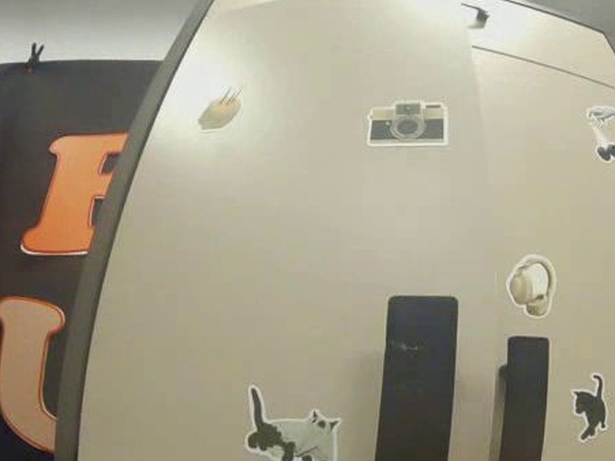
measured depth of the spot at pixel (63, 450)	21.8 cm
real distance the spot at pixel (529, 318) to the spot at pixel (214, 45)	38.0 cm
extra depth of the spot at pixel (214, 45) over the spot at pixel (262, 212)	7.7 cm
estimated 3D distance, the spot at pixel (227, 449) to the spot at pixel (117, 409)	7.5 cm
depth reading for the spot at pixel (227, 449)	23.1 cm
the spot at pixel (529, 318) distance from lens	27.3 cm
